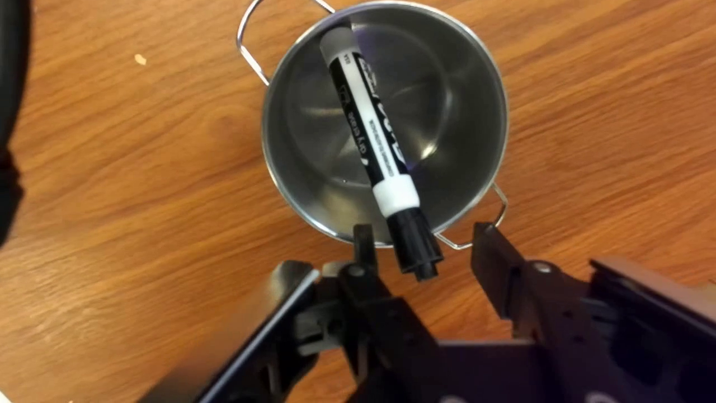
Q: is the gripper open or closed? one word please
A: open
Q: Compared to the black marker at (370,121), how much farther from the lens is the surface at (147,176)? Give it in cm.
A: About 4.9 cm further away.
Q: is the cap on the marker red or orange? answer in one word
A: black
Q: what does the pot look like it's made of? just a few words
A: shiny metal
